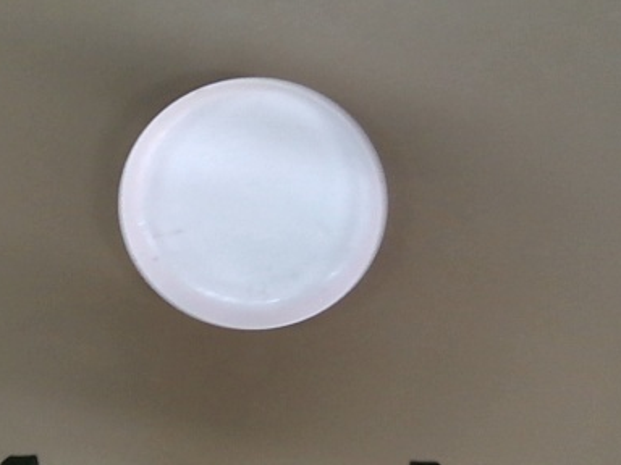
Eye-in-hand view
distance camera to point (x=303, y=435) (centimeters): 52.7
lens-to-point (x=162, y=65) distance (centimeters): 41.7
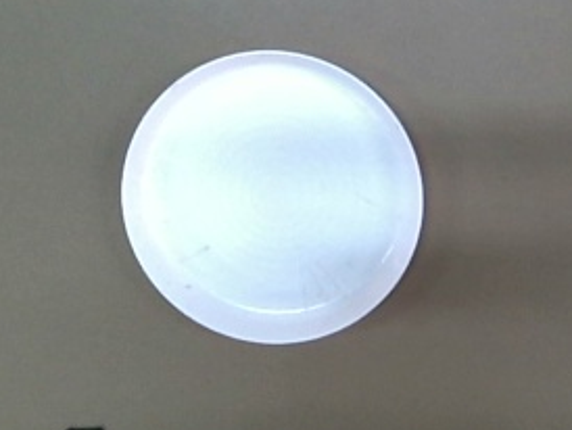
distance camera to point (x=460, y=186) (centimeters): 50.2
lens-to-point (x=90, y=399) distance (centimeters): 57.5
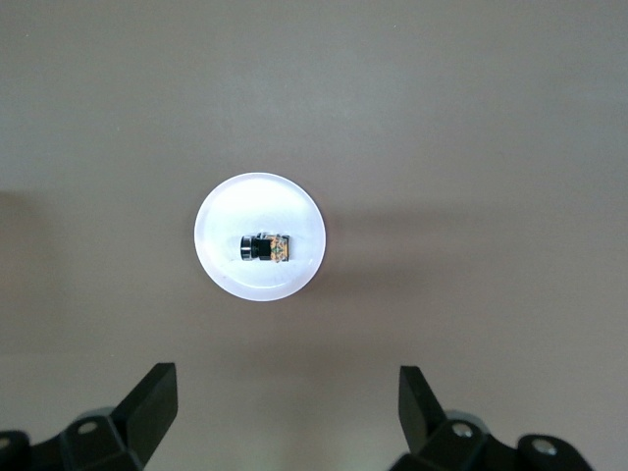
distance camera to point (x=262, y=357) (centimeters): 59.2
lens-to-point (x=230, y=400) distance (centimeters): 61.0
